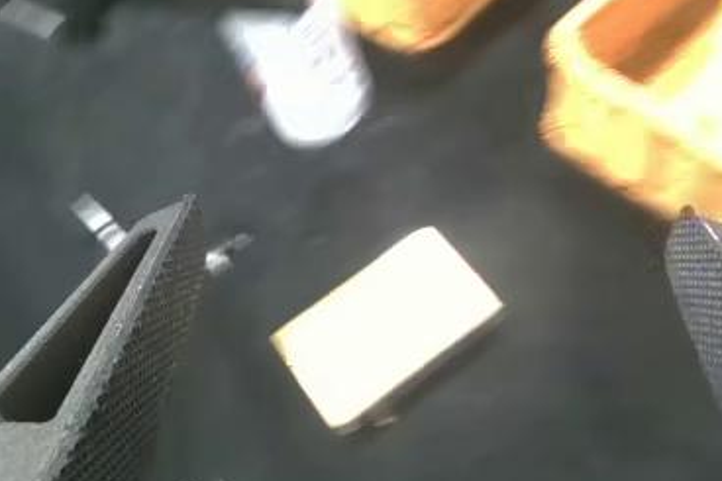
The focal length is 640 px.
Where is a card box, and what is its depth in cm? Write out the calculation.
Position in the image: (391, 322)
Edge pixels: (304, 389), (472, 267)
Apparent size = √((472 - 304)² + (389 - 267)²) = 208 px
True size ≈ 10.6 cm
Distance from the camera = focal length × true size / apparent size = 640 × 10.6 / 208 = 32.6 cm
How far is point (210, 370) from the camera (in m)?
0.35
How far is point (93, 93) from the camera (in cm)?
46.9
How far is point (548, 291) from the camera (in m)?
0.34
